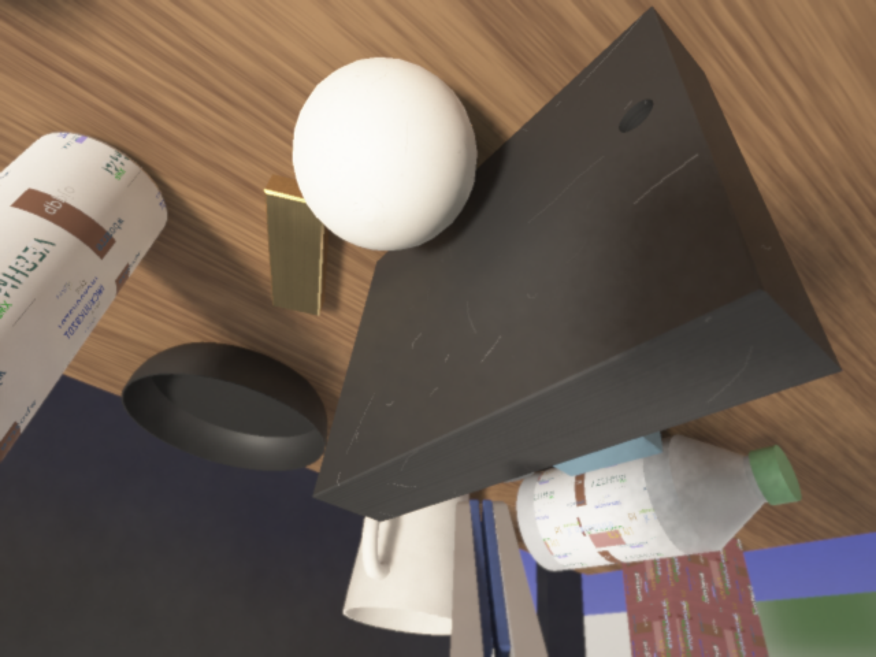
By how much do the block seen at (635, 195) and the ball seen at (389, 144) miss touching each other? approximately 0.006 m
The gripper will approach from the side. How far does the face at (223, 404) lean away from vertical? approximately 90 deg
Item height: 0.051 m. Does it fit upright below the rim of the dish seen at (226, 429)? nope
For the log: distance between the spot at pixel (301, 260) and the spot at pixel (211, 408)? approximately 0.189 m
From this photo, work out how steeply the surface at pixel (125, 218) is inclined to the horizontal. approximately 90 deg
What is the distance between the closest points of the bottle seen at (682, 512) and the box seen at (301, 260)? approximately 0.199 m
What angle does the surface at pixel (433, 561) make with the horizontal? approximately 86 deg
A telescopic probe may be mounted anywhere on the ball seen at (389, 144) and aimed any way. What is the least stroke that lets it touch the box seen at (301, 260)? approximately 0.020 m
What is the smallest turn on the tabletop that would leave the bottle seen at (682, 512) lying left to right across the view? approximately 46 deg
